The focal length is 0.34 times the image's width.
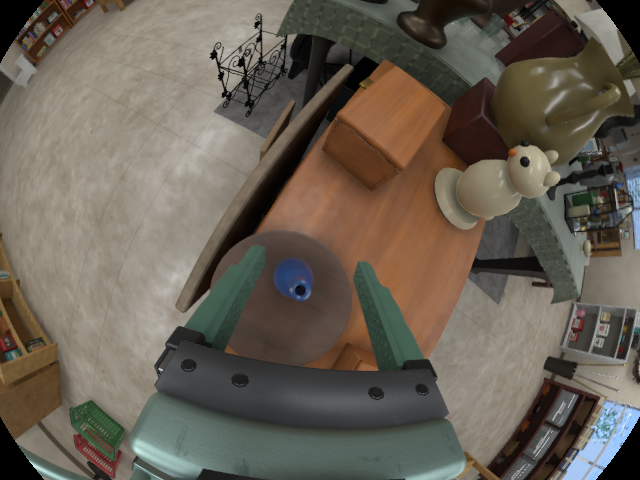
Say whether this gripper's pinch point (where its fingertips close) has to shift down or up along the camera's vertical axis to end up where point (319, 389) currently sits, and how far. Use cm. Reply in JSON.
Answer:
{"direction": "down", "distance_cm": 2.1}

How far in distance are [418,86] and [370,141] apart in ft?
0.520

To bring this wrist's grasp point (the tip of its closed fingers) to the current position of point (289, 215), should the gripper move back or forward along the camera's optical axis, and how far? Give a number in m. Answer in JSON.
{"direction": "forward", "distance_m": 0.160}

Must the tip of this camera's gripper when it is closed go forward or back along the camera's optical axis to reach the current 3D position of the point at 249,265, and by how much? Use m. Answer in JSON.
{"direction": "back", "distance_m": 0.038}

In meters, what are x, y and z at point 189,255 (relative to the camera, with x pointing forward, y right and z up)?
(0.910, -0.613, -0.073)

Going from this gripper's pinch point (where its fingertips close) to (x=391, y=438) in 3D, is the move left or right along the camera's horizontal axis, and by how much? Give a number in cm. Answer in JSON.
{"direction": "right", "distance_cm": 2.4}

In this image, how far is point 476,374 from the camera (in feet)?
3.878

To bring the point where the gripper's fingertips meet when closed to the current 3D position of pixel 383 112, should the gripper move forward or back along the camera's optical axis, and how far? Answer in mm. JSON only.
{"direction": "forward", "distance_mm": 83}

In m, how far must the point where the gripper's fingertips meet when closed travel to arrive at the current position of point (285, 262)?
0.098

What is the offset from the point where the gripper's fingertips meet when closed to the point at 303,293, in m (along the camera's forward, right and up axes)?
(0.017, -0.007, -0.028)

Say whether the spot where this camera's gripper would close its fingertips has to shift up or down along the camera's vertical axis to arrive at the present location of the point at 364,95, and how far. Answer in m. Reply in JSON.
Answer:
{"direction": "up", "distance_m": 0.211}

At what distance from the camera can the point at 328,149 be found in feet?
1.074

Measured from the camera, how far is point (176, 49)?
3.028ft

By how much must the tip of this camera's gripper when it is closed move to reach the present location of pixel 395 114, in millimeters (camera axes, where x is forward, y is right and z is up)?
(86, 109, 188)

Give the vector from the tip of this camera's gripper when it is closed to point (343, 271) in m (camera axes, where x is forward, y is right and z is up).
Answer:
(0.151, 0.042, -0.028)

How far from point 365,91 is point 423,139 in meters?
0.103

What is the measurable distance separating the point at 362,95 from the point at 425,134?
10.2 cm

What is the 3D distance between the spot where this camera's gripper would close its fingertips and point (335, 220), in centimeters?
18.2

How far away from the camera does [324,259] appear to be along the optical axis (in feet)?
1.044

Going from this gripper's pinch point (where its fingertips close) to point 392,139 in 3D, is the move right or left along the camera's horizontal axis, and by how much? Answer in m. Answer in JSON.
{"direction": "right", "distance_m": 0.099}
